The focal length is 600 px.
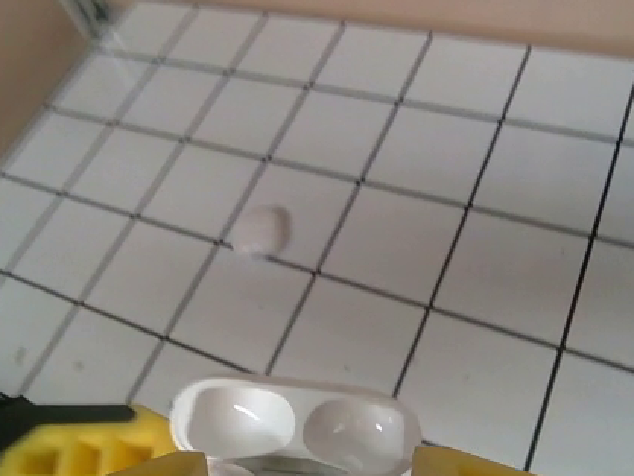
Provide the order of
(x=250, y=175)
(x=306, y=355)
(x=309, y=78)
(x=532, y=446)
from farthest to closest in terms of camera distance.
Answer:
(x=309, y=78)
(x=250, y=175)
(x=306, y=355)
(x=532, y=446)

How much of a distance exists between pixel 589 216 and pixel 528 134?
0.322 ft

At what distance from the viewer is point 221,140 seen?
24.35 inches

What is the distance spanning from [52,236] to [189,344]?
207mm

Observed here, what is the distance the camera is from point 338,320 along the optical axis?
0.485 m

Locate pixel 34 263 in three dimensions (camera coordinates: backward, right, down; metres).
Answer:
(-0.581, -0.279, 0.026)

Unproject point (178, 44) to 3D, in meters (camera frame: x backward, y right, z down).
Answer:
(-0.717, -0.165, -0.230)

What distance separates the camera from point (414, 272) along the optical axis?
1.620 ft

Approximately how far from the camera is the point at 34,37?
762 mm

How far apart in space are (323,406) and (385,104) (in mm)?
495

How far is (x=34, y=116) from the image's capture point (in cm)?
70.2

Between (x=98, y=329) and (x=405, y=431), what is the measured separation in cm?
44.0

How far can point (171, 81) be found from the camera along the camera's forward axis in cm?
68.5

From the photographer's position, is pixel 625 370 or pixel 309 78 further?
pixel 309 78

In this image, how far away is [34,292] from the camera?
56.2 cm

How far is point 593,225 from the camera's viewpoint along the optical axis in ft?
1.595

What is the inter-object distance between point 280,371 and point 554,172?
28.5 cm

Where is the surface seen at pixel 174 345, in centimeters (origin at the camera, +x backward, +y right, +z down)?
(-50.2, -12.1, 9.1)

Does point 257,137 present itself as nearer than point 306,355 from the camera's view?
No

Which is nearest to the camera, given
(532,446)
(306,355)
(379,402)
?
(379,402)

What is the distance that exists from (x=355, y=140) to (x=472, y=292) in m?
0.193

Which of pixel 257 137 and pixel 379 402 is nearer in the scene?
pixel 379 402

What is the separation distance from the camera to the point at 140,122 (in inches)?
25.89
